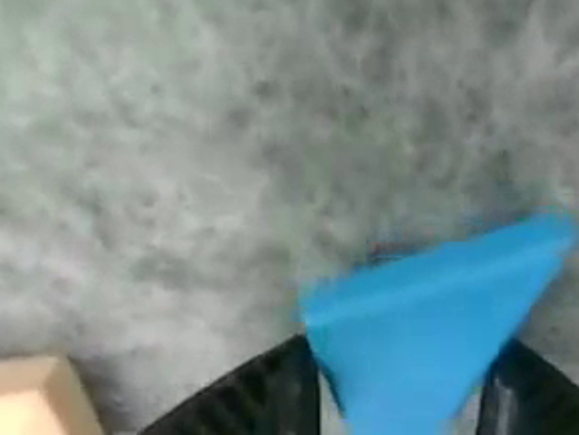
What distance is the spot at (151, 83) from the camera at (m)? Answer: Maybe 0.111 meters.
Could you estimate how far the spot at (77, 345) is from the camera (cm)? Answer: Approximately 12.8 centimeters.
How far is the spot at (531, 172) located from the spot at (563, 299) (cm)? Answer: About 1.9 centimeters, straight-line.
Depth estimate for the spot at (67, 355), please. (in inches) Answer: 5.1 inches from the camera.
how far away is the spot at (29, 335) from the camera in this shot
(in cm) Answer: Maybe 12.8 centimeters.
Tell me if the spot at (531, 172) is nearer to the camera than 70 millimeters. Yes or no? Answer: no
